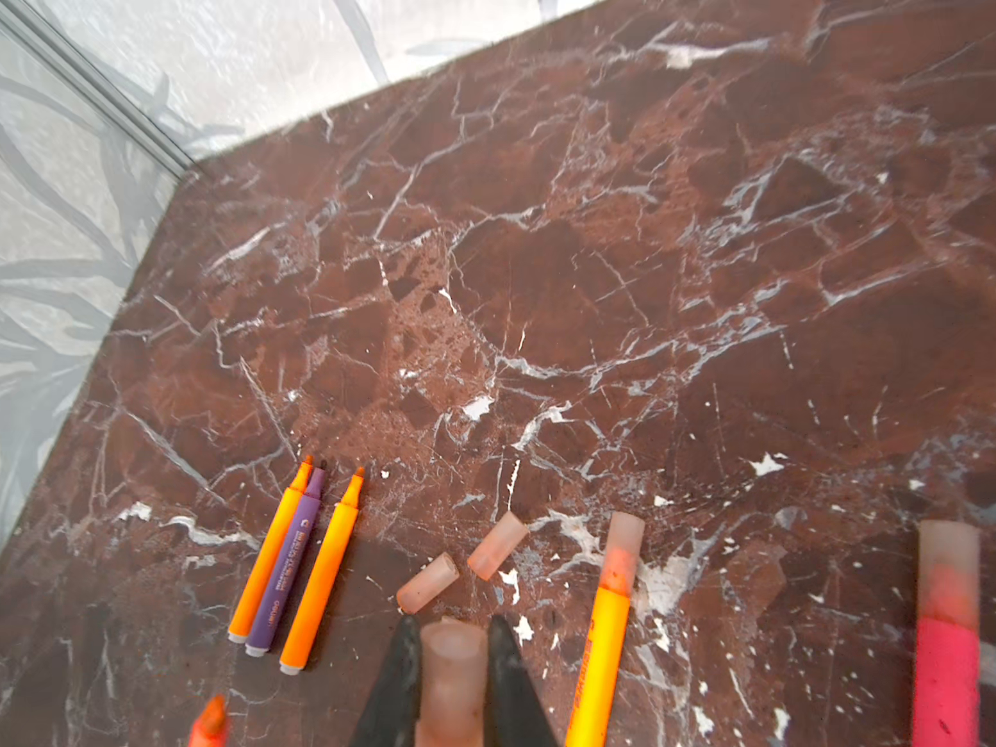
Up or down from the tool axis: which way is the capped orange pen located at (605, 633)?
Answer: down
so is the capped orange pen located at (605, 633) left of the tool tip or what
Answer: no
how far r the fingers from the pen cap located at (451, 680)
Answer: 1.1 centimetres
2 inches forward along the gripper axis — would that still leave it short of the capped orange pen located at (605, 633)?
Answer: yes
